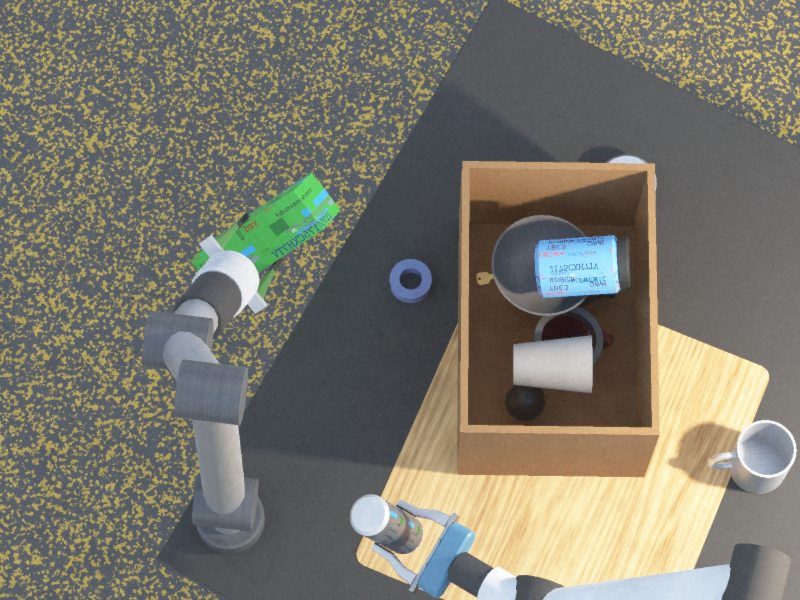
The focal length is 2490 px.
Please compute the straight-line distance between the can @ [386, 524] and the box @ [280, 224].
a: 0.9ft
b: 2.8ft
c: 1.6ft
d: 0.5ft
c

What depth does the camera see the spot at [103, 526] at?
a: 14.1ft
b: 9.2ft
a

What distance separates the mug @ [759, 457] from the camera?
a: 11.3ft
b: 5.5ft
a

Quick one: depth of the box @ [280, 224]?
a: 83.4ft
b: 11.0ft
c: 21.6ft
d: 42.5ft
b

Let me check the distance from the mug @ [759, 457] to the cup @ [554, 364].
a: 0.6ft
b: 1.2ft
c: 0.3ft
b

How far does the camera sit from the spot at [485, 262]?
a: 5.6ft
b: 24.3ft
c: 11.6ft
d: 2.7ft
c

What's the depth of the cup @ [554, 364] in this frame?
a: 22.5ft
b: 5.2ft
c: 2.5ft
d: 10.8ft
d

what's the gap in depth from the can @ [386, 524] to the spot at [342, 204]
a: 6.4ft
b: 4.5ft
b

